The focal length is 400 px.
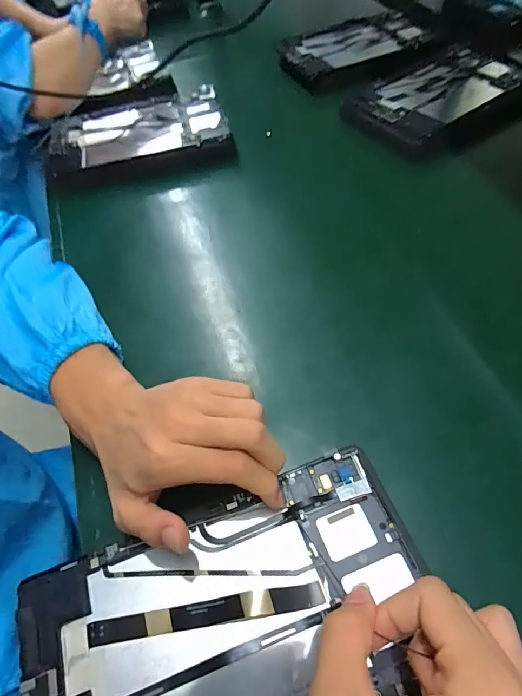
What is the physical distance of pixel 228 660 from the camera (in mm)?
215

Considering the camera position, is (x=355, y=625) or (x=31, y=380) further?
(x=31, y=380)

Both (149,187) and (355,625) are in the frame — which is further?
(149,187)

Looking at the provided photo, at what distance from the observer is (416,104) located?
1.903 ft

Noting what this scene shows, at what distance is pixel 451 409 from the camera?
12.85 inches

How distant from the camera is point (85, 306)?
1.177 feet

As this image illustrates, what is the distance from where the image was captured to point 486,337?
0.360m

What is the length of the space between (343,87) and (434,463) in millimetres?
586

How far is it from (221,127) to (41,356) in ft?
1.332

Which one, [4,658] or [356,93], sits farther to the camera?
[356,93]

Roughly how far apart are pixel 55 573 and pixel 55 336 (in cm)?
17.1

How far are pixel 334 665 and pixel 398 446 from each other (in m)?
0.182

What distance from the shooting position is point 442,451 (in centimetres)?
30.5

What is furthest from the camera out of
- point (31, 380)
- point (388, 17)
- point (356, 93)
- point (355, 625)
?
point (388, 17)

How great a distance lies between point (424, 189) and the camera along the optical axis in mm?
530

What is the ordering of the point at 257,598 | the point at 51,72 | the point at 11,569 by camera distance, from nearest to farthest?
the point at 257,598 < the point at 11,569 < the point at 51,72

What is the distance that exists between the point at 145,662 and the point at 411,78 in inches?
29.61

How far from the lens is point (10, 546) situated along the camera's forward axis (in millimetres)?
274

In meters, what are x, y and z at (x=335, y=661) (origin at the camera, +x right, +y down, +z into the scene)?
(0.033, 0.137, 0.161)

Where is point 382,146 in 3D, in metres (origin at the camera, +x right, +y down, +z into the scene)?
(0.160, -0.255, 0.547)

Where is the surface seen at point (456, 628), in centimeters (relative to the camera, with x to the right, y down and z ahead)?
(8.6, 12.3, 16.2)

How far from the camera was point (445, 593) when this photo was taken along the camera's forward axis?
176mm

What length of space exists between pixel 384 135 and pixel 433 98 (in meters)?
0.106
